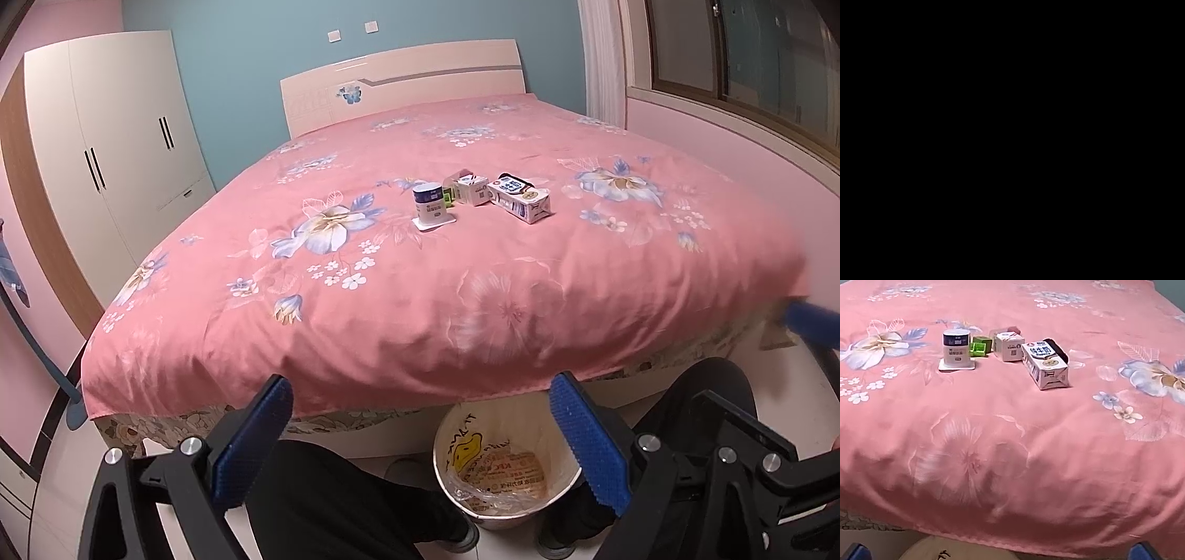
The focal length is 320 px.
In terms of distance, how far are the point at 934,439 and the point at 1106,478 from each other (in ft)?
0.740

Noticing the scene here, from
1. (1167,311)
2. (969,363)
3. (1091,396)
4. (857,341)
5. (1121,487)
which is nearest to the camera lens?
(1121,487)

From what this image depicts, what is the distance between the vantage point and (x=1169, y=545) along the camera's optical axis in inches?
15.44

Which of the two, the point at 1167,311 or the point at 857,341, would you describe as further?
the point at 1167,311

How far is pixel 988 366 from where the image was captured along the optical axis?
0.561m

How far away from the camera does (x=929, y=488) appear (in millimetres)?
395

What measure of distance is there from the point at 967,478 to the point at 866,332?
51.3cm

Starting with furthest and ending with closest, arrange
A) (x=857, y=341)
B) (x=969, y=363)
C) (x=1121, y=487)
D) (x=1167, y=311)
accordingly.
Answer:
(x=1167, y=311), (x=857, y=341), (x=969, y=363), (x=1121, y=487)

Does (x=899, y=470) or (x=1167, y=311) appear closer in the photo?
(x=899, y=470)

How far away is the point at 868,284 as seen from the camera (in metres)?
1.347

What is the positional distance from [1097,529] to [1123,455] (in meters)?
0.103

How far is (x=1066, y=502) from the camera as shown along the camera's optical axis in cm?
38.8

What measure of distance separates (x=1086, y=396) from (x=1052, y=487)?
6.76 inches

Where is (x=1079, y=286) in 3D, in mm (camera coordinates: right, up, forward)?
(342, 685, 1492)

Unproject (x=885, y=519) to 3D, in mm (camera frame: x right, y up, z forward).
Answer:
(-187, -144, 423)

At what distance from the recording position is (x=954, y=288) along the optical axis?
1.189 meters

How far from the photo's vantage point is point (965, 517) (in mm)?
409

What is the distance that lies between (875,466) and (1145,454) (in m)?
0.360

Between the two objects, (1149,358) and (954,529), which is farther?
(1149,358)

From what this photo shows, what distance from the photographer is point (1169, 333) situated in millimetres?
916

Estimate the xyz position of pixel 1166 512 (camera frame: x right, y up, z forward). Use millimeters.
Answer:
(207, -118, 374)

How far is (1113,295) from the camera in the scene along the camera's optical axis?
4.517ft

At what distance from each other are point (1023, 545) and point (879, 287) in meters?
1.326
